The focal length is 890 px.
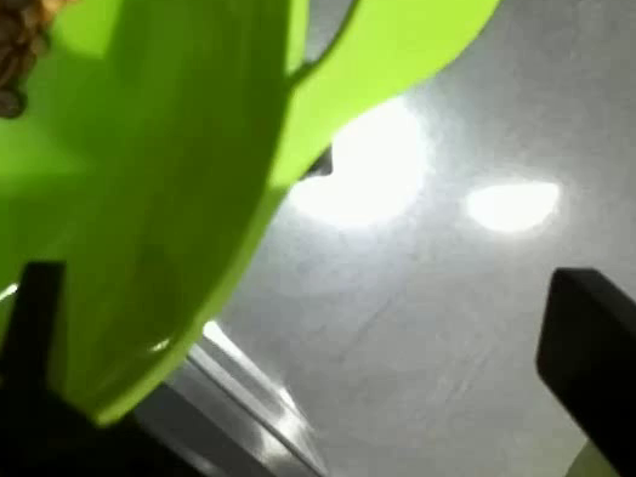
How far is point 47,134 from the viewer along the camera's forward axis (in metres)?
0.217

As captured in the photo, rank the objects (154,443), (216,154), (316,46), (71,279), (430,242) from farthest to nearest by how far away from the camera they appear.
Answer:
(430,242)
(316,46)
(71,279)
(216,154)
(154,443)

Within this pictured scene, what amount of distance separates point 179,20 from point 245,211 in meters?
0.059

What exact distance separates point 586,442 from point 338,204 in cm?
11.0

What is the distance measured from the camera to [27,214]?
0.218 m

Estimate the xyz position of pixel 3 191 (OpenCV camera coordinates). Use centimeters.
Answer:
(-8.0, -1.2, 21.8)

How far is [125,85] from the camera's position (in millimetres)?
209

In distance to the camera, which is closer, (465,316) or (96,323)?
(96,323)

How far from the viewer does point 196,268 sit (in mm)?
162

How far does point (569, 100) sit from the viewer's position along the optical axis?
0.256 m

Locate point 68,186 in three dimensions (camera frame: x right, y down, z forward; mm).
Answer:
(-62, -13, 217)

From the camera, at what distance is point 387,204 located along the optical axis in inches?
9.92

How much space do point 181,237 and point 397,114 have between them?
0.303ft

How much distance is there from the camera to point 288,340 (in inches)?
10.10

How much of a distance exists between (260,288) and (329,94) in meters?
0.108

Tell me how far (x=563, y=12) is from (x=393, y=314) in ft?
0.304

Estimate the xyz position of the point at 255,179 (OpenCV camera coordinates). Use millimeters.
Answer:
(-11, -10, 155)

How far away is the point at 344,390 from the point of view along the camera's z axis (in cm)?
26.5

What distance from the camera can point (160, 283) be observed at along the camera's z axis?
17.0 cm

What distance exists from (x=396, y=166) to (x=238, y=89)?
0.090 meters

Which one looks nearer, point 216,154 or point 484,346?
point 216,154

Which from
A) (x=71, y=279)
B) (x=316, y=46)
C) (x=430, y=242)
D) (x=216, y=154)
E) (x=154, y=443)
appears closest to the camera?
(x=154, y=443)

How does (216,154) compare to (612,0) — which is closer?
(216,154)
